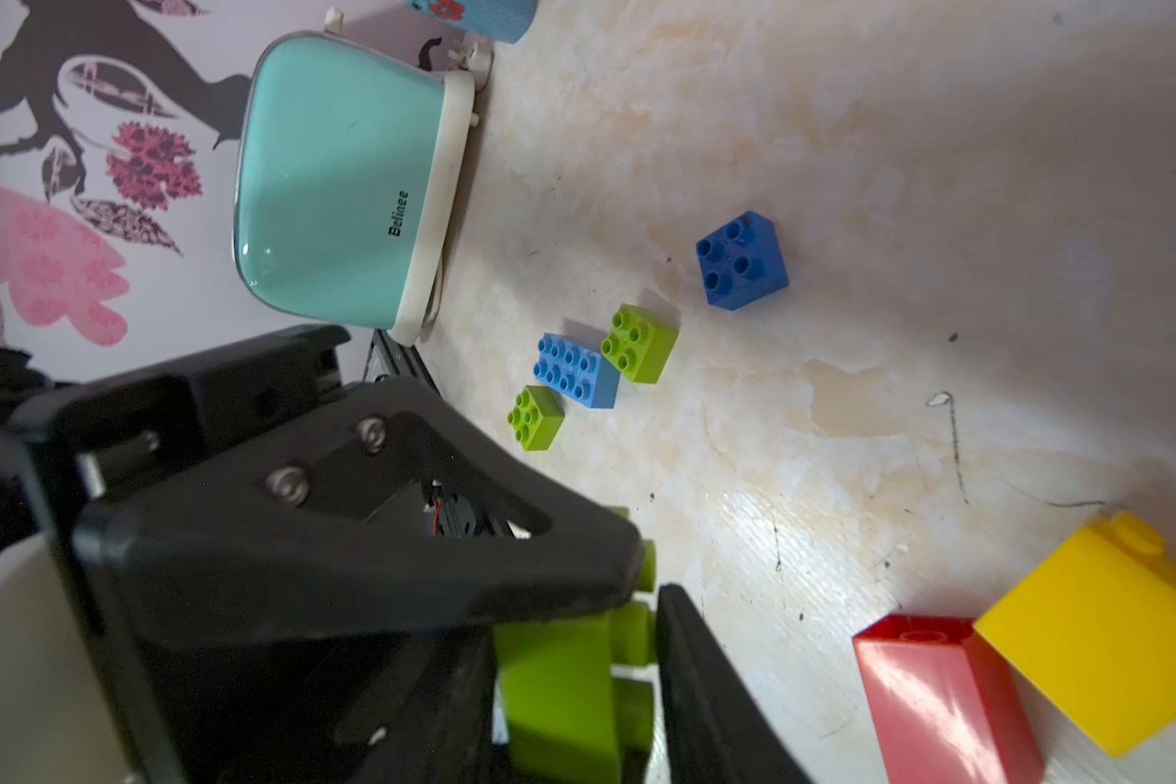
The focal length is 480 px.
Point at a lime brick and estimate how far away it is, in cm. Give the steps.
Position in the image: (639, 344)
Opposite edges: (623, 375), (651, 313)
Apparent size = sqrt((651 - 623)^2 + (375 - 313)^2) = 68 px
Actual size ≈ 3.6 cm
Distance = focal length * actual size / apparent size = 480 * 3.6 / 68 = 25.4 cm
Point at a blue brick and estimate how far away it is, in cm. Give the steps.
Position in the image: (739, 255)
Opposite edges: (701, 271), (780, 250)
Apparent size = sqrt((780 - 701)^2 + (271 - 250)^2) = 82 px
Actual size ≈ 3.6 cm
Distance = focal length * actual size / apparent size = 480 * 3.6 / 82 = 21.1 cm
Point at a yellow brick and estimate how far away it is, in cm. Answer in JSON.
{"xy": [1129, 635], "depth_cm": 11.2}
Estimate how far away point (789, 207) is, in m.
0.222
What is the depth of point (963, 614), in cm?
15.9
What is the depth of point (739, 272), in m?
0.216
